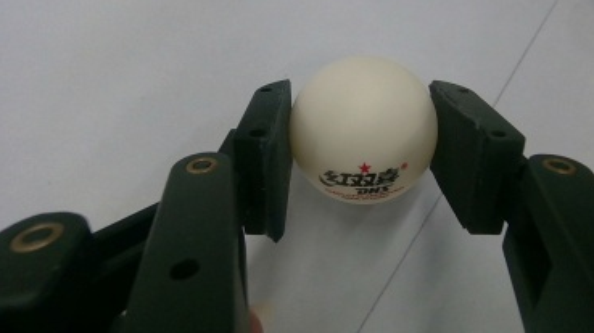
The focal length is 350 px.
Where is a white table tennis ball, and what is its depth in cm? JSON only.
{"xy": [363, 113], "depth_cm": 7.5}
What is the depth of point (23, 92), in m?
0.111
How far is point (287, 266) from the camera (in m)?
0.102
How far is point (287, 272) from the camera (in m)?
0.101
